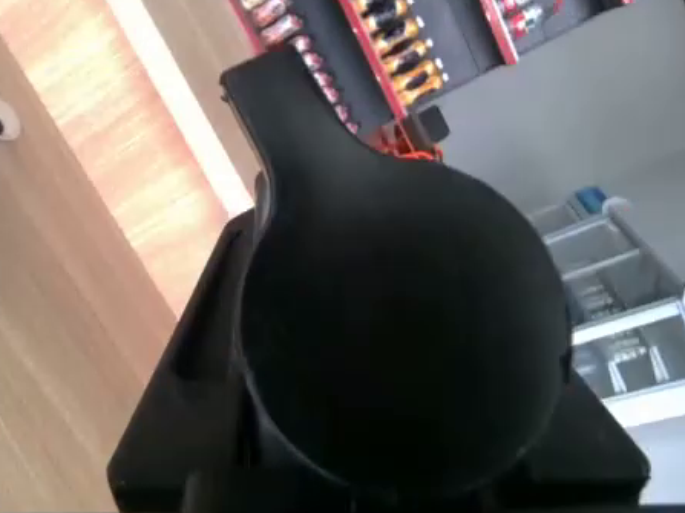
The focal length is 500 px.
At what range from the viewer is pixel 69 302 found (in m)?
0.549

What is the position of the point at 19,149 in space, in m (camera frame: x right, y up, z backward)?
(-0.386, 0.128, -0.554)

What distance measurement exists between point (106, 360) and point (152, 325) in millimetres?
95

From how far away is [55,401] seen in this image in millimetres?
491

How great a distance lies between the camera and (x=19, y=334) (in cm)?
47.8

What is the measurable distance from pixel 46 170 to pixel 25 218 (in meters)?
0.082

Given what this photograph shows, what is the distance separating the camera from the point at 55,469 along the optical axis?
1.532 feet

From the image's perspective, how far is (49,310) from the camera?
52.2 centimetres

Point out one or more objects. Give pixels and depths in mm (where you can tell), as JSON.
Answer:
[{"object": "wooden counter", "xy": [5, 331], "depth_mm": 465}, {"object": "grey floor", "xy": [603, 117]}, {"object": "glass-door cooler", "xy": [641, 339]}, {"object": "black package", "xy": [403, 331]}, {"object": "orange cart", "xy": [416, 133]}]

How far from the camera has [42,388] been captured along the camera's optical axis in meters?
0.482

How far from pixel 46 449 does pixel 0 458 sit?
48mm

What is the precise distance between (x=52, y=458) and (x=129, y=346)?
0.172 meters

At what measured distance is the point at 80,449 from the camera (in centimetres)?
50.0

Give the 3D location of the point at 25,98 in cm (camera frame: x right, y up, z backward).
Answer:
(-40.4, 20.1, -59.1)

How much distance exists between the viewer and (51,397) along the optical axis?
488 mm
